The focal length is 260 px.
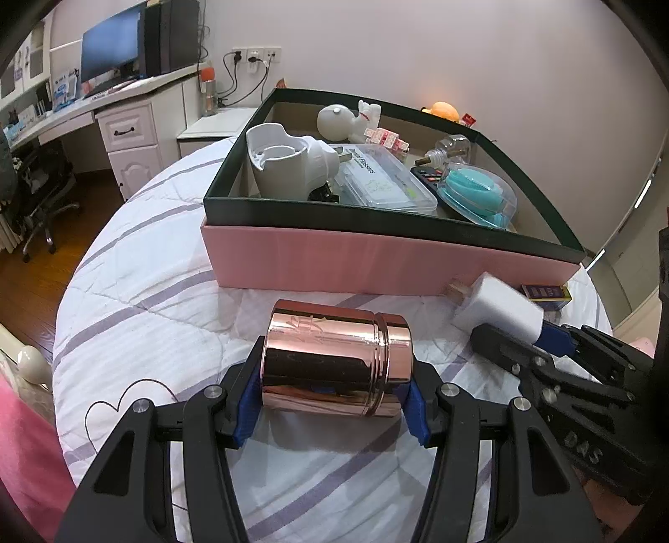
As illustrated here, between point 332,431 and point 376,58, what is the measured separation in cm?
137.9

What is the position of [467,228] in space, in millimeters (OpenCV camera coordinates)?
(69, -23, 114)

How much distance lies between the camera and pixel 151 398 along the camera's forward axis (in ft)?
0.295

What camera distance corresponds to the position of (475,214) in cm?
17.4

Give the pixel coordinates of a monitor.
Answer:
(109, 46)

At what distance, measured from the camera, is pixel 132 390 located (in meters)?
0.089

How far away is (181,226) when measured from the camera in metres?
0.159

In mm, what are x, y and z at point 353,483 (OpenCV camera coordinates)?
(11, 90, 84)

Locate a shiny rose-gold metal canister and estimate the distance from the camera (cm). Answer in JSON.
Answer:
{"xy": [334, 359], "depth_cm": 8.1}

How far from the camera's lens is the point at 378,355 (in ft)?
0.273

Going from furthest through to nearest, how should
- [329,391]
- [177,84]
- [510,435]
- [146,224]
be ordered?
[177,84], [146,224], [329,391], [510,435]

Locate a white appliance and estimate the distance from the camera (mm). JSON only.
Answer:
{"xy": [284, 162], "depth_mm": 131}

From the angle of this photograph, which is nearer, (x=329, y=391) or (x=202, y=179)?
(x=329, y=391)

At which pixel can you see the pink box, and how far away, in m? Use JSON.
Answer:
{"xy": [376, 267], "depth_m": 0.131}

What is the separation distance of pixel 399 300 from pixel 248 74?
1.357m

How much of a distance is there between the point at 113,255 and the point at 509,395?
10.95 inches

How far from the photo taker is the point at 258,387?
86 millimetres

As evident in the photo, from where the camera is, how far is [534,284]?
0.504ft

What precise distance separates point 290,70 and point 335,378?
1.357 m

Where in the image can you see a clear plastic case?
(385, 179)

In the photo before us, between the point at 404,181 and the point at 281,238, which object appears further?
the point at 404,181

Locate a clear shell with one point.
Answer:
[476, 191]

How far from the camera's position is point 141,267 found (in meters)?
0.133
